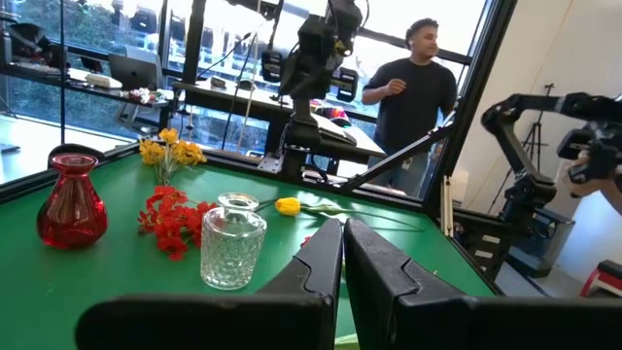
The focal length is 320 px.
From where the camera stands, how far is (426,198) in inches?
32.09

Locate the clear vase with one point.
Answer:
(233, 242)

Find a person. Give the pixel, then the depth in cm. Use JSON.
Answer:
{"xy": [413, 97], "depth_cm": 188.1}

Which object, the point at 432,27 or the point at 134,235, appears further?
the point at 432,27

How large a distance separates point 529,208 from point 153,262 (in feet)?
2.87

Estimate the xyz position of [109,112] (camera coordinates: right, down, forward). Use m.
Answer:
(-2.005, -0.647, 3.055)

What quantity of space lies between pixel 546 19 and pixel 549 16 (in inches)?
1.44

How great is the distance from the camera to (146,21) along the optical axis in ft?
10.03

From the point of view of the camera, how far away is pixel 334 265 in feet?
0.23

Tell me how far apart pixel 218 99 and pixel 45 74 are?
1.48 meters

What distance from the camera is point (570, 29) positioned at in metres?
2.89

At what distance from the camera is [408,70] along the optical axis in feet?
6.16

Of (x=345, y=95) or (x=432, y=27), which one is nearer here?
(x=345, y=95)

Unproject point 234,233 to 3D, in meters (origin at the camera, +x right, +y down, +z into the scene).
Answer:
(-0.084, 0.059, 0.333)

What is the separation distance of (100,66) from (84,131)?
3.919ft

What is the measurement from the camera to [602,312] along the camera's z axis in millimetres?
35

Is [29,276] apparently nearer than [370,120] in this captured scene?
Yes

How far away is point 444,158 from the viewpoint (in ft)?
2.55

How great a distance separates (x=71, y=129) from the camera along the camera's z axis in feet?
10.35
